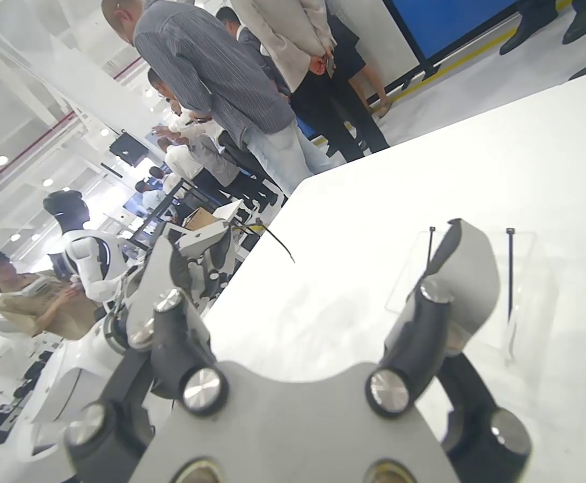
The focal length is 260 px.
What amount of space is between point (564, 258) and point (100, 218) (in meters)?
5.20

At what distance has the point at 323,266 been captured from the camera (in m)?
0.42

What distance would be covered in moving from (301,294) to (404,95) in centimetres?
228.8

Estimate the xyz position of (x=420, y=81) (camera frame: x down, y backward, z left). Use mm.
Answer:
(-1363, -1904, -1104)

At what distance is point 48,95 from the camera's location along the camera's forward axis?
3.21 m

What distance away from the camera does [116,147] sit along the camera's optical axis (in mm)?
3659

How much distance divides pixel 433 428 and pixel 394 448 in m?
0.19

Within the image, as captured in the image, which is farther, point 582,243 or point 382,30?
point 382,30

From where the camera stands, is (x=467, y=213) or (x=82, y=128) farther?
(x=82, y=128)

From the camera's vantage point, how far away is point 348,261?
1.232ft

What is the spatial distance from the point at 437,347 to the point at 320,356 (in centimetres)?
27.2

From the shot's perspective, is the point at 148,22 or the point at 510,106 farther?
the point at 148,22

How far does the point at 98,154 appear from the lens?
403.3 centimetres

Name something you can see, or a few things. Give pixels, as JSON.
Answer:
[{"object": "clear plastic sheet", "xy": [524, 303]}]

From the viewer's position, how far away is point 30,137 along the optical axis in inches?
136.19

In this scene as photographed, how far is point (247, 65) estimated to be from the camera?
0.95m

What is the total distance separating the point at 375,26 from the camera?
6.077ft

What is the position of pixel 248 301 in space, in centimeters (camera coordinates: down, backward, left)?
(13.1, -55.6, 9.1)
